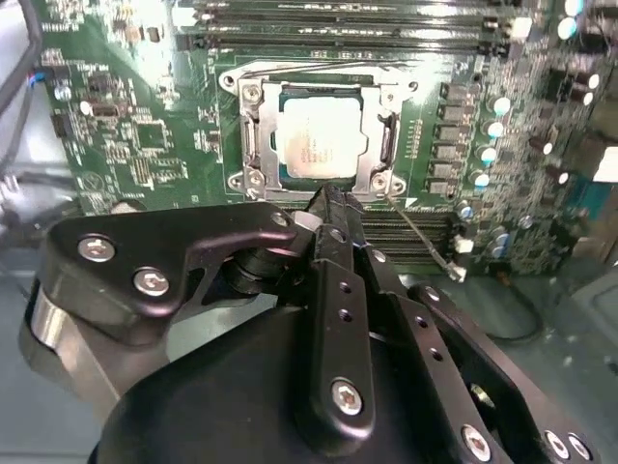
Q: Compute the depth of the cpu cover at (x=309, y=78) in camera coordinates. I need it in centimeters. Digits only.
A: 19.2
Q: For the log: distance between the cpu cover at (x=309, y=78) and the spot at pixel (x=371, y=331) (centimeters)? Digits only.
A: 13.8
Q: The spot at pixel (x=280, y=359) — depth (centimeters)? Digits only.
A: 7.2
